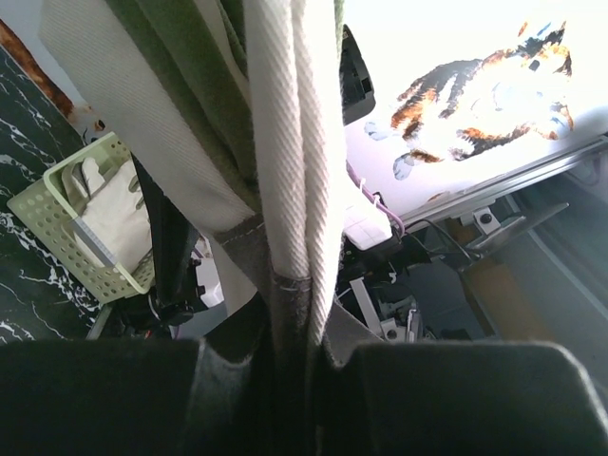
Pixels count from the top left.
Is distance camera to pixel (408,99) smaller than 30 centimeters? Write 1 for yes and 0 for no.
0

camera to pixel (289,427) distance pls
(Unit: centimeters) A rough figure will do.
Approximately 9 centimeters.

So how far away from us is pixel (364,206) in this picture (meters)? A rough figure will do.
Approximately 0.46 meters.

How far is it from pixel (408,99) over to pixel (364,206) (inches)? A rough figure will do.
Approximately 14 inches.

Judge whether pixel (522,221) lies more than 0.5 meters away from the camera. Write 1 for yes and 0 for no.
1

